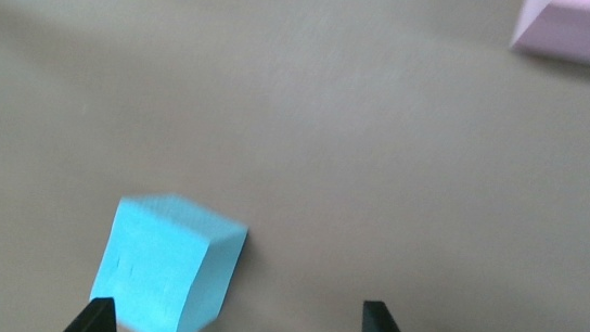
> Distance from the end of the fingers to the block at (x=172, y=252), please. (Unit: centimeters) Tell me briefly.
7.7 cm, roughly.
